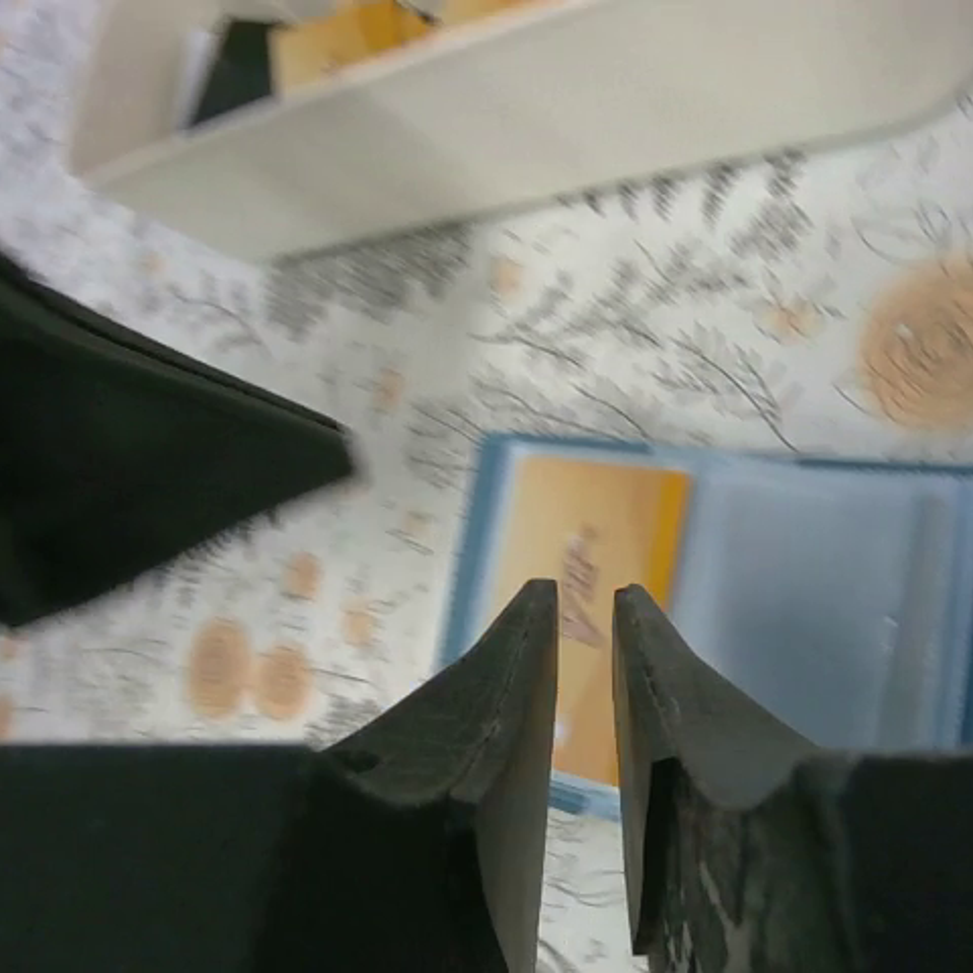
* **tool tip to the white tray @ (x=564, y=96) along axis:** 155 mm.
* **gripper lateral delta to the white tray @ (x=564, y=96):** 6 mm left.
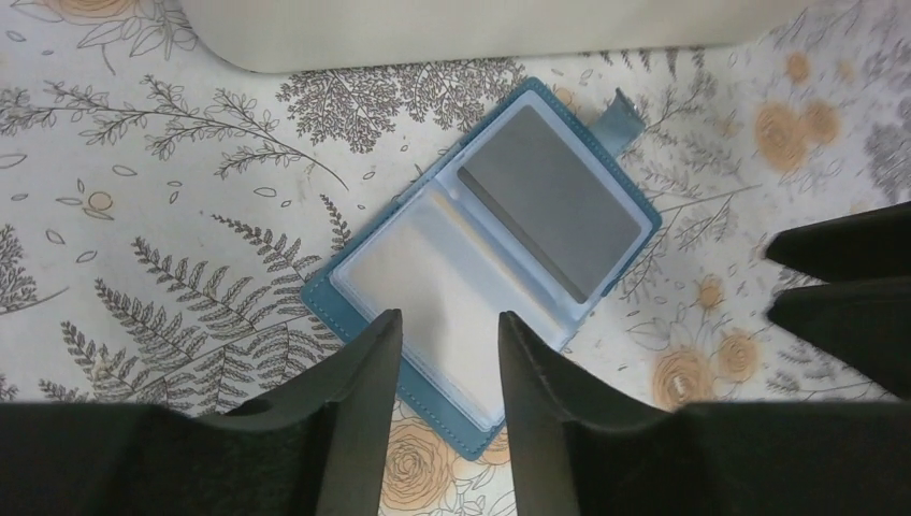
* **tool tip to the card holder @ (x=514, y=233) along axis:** 65 mm.
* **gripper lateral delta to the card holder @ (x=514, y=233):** 28 mm right.
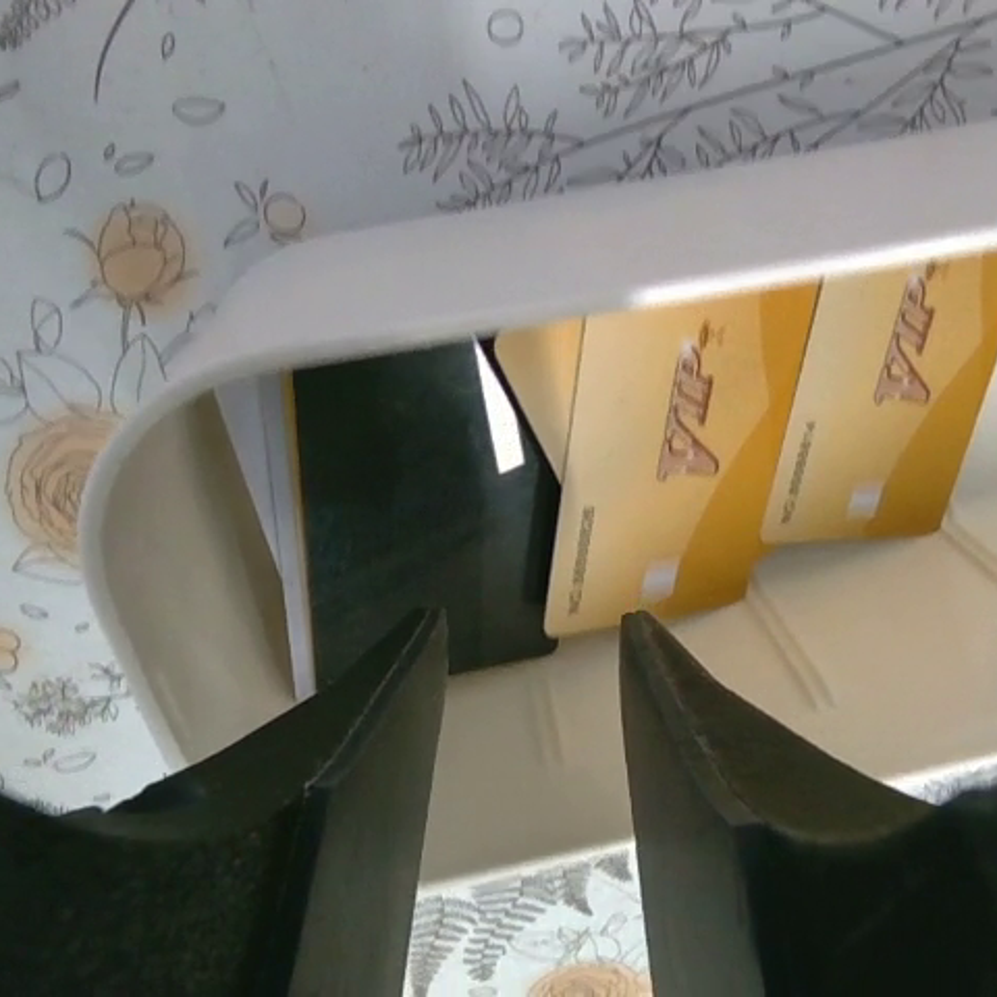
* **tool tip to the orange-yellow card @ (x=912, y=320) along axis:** 74 mm.
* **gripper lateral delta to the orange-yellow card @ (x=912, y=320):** 82 mm right.
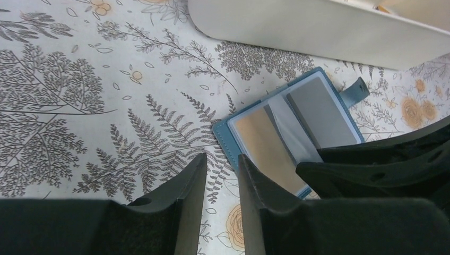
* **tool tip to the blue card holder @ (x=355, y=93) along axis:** 109 mm.
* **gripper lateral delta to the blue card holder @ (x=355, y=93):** 143 mm right.
